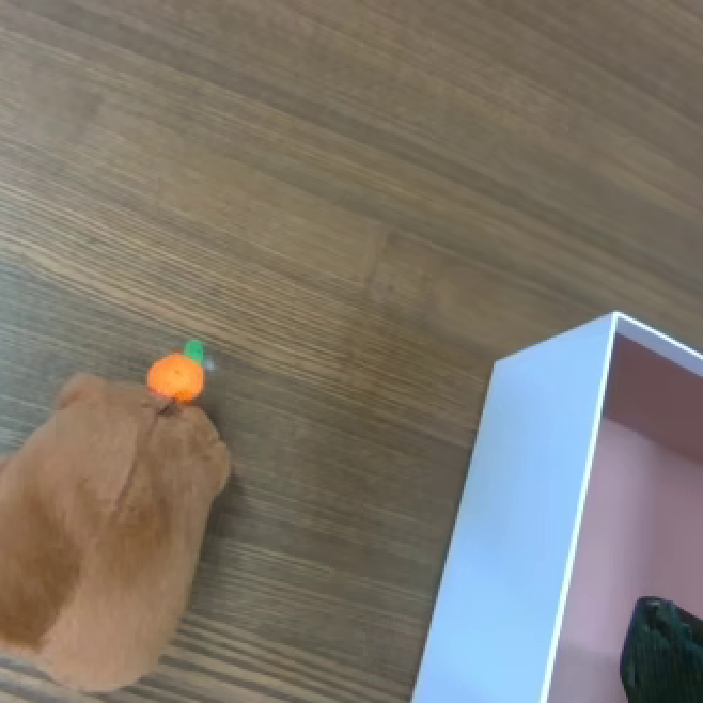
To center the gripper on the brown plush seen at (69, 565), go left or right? Left.
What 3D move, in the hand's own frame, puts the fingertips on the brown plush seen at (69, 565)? Left: 7.1cm, down: 7.5cm, forward: 10.0cm.
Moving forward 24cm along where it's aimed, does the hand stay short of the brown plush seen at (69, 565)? No.
